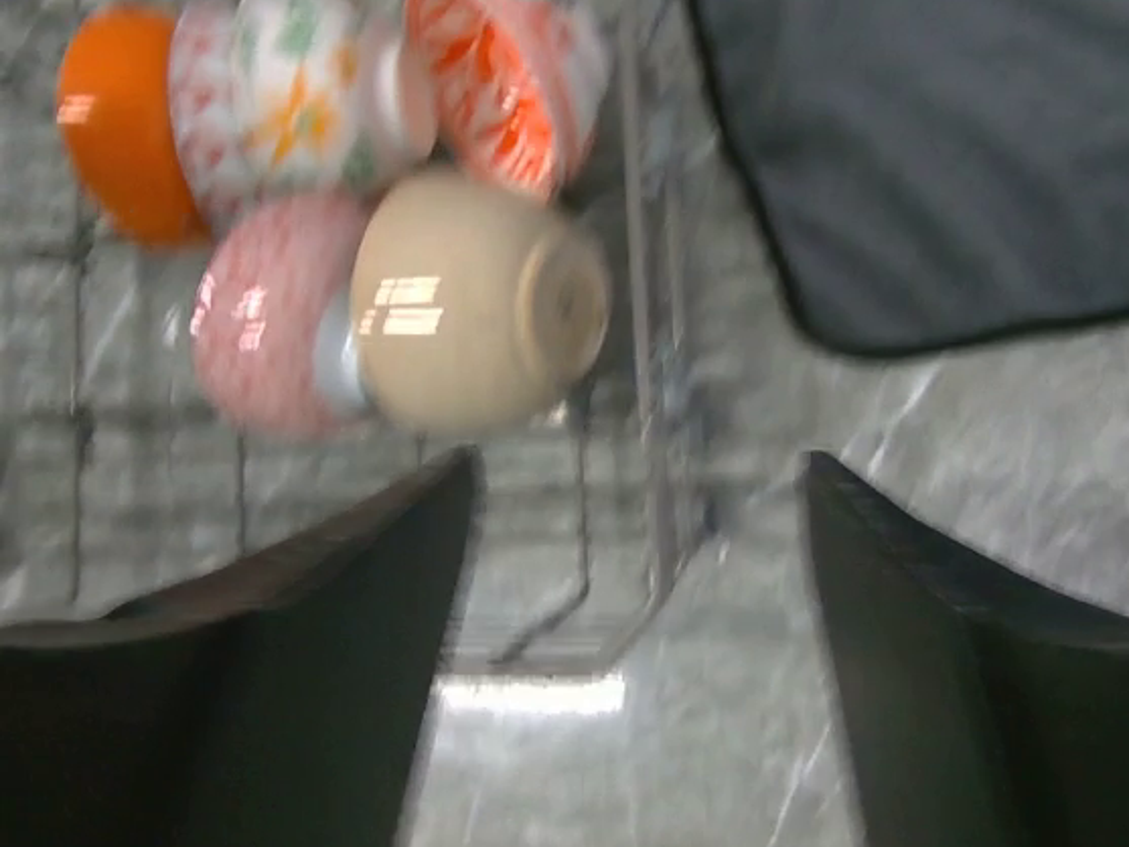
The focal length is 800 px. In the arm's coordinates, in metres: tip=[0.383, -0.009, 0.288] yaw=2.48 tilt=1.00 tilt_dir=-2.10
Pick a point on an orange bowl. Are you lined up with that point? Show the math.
Orange bowl: pixel (114, 116)
Spot straight below the gripper: (764, 465)
Offset right in the image ≈ -0.265 m
Offset up in the image ≈ 0.150 m
Image right, in the arm's axes = (cos(yaw), sin(yaw)) = (cos(2.48), sin(2.48)) = (-0.789, 0.614)
Image up, in the arm's axes = (-sin(yaw), cos(yaw)) = (-0.614, -0.789)
Move = offset right * image right + offset up * image up = -0.265 * (-0.789, 0.614) + 0.150 * (-0.614, -0.789) = (0.117, -0.281) m
New position = tip + move = (0.383, -0.009) + (0.117, -0.281) = (0.500, -0.290) m
Distance to move = sqrt(0.117^2 + (-0.281)^2) = 0.304 m
Lined up (within 0.02 m)? 0.304 >= 0.02, so no
